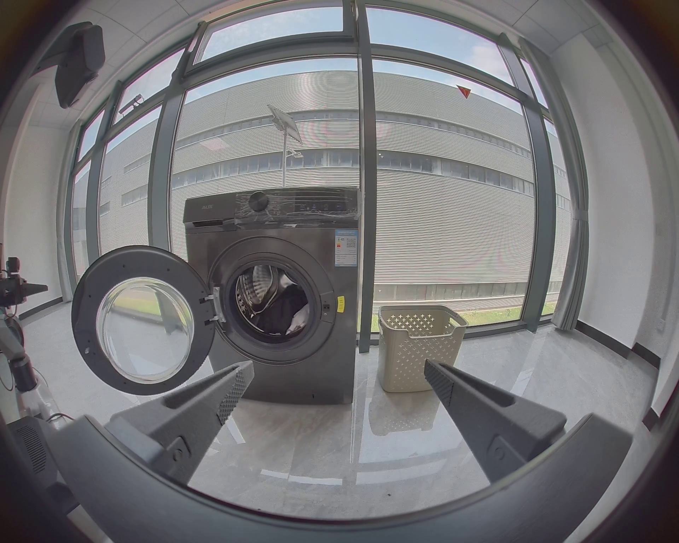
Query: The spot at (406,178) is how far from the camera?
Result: I'd estimate 1002 millimeters.
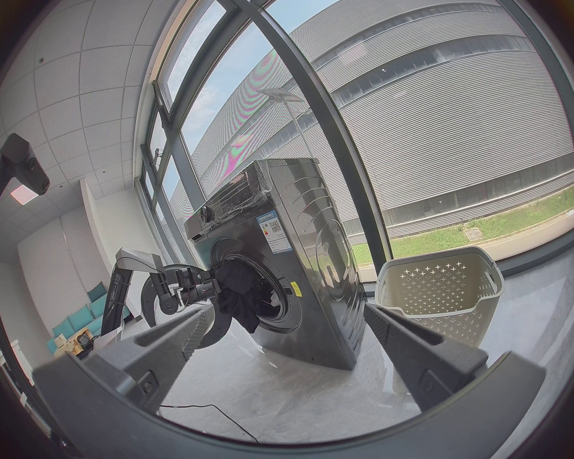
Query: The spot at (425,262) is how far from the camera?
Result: I'd estimate 474 millimeters.
